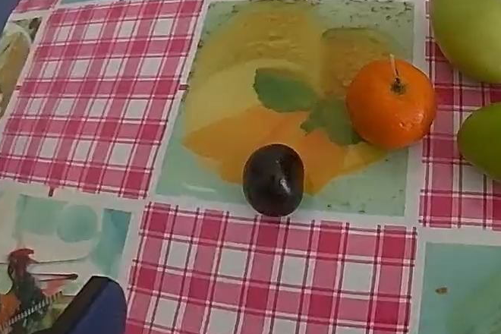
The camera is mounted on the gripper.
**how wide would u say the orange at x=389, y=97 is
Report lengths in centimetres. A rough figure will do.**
4

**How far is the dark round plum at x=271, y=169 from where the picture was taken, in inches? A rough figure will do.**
7

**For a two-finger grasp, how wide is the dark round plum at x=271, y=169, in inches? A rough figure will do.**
1

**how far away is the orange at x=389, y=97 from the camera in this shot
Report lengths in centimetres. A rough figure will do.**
18

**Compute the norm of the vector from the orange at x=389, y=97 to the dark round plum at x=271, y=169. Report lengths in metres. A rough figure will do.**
0.05

